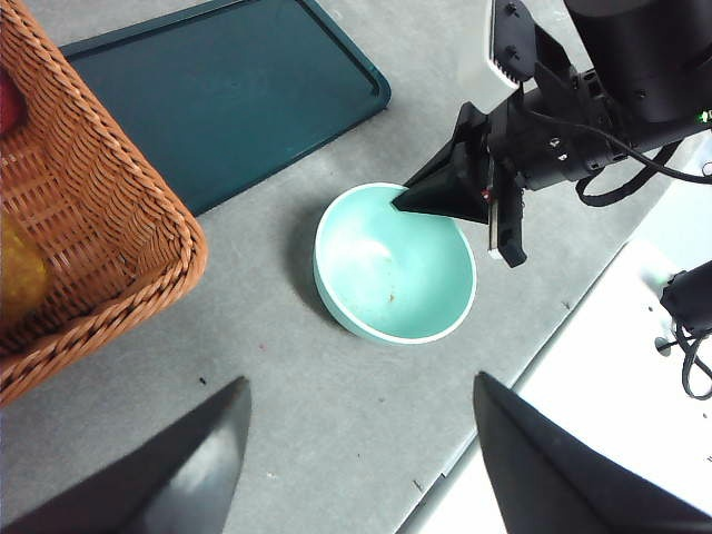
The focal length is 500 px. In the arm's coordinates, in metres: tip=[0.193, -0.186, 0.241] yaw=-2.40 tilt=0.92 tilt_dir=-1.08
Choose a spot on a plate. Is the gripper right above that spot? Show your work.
Plate: pixel (211, 100)
Where the gripper would land: (254, 493)
Gap right in the picture ≈ -0.066 m
Gap up in the picture ≈ 0.286 m
Picture right, in the arm's axes = (cos(yaw), sin(yaw)) = (cos(-2.40), sin(-2.40)) = (-0.737, -0.675)
Picture up, in the arm's axes = (-sin(yaw), cos(yaw)) = (0.675, -0.737)
Move = gap right * picture right + gap up * picture up = -0.066 * (-0.737, -0.675) + 0.286 * (0.675, -0.737) = (0.242, -0.166) m
New position = tip + move = (0.193, -0.186) + (0.242, -0.166) = (0.435, -0.352) m
Length of the move = sqrt(0.242^2 + (-0.166)^2) = 0.293 m
Lined up (within 0.02 m)? 0.293 >= 0.02, so no
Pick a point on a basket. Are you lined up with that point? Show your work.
Basket: pixel (89, 224)
Where the gripper would land: (254, 493)
Gap right in the picture ≈ -0.123 m
Gap up in the picture ≈ 0.152 m
Picture right, in the arm's axes = (cos(yaw), sin(yaw)) = (cos(-2.40), sin(-2.40)) = (-0.737, -0.675)
Picture up, in the arm's axes = (-sin(yaw), cos(yaw)) = (0.675, -0.737)
Move = gap right * picture right + gap up * picture up = -0.123 * (-0.737, -0.675) + 0.152 * (0.675, -0.737) = (0.193, -0.029) m
New position = tip + move = (0.193, -0.186) + (0.193, -0.029) = (0.386, -0.215) m
Length of the move = sqrt(0.193^2 + (-0.029)^2) = 0.195 m
Lined up (within 0.02 m)? 0.195 >= 0.02, so no
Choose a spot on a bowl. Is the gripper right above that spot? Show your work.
Bowl: pixel (391, 268)
Where the gripper would land: (254, 493)
Gap right in the picture ≈ 0.091 m
Gap up in the picture ≈ 0.167 m
Picture right, in the arm's axes = (cos(yaw), sin(yaw)) = (cos(-2.40), sin(-2.40)) = (-0.737, -0.675)
Picture up, in the arm's axes = (-sin(yaw), cos(yaw)) = (0.675, -0.737)
Move = gap right * picture right + gap up * picture up = 0.091 * (-0.737, -0.675) + 0.167 * (0.675, -0.737) = (0.046, -0.185) m
New position = tip + move = (0.193, -0.186) + (0.046, -0.185) = (0.239, -0.371) m
Length of the move = sqrt(0.046^2 + (-0.185)^2) = 0.191 m
Lined up (within 0.02 m)? 0.191 >= 0.02, so no
